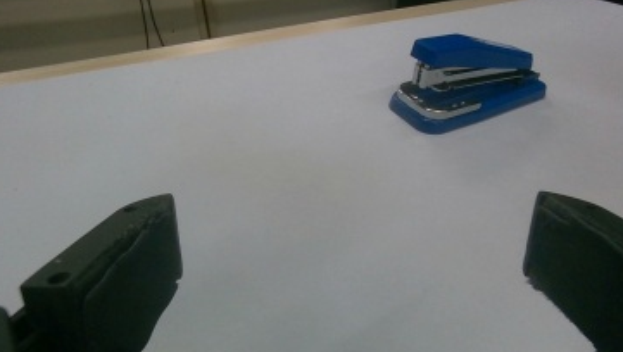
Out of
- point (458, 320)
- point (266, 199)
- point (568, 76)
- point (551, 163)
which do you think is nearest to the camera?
point (458, 320)

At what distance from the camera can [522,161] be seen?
0.829 ft

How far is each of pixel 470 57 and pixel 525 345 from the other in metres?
0.197

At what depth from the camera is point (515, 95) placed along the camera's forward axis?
0.996 feet

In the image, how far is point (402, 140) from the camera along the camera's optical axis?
27.1 cm

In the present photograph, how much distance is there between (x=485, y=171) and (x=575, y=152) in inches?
2.91

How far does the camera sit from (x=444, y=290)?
176mm

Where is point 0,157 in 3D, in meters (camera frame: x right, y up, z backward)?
(-0.212, 0.012, -0.256)

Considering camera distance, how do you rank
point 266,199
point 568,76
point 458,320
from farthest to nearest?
1. point 568,76
2. point 266,199
3. point 458,320

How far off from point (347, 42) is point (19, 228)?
13.36 inches

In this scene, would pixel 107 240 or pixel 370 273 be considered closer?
pixel 107 240

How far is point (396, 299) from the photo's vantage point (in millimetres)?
172

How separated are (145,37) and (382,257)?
4.573 ft

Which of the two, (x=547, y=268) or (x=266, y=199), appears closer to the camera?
(x=547, y=268)

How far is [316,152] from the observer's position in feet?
0.853

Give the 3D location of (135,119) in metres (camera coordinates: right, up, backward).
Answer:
(-0.137, 0.044, -0.293)

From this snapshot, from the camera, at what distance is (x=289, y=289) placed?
0.177 m

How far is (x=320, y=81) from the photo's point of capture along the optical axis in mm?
343

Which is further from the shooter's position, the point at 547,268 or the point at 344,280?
the point at 344,280

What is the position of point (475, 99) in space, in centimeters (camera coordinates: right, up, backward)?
(12.6, 5.9, -28.8)

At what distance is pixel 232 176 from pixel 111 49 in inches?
51.25

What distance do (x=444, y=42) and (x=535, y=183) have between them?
0.116 metres

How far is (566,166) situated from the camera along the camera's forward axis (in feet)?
0.815
